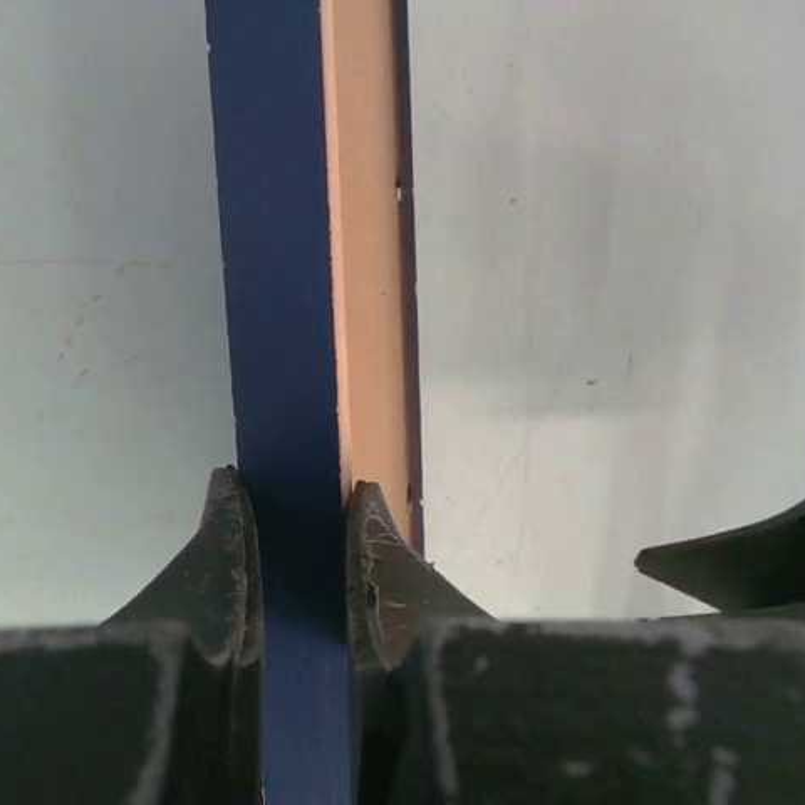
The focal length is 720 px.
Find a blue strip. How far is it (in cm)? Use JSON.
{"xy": [264, 32], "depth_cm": 10.5}
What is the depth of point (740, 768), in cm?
3.0
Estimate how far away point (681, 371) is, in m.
0.632
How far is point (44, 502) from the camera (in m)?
0.373
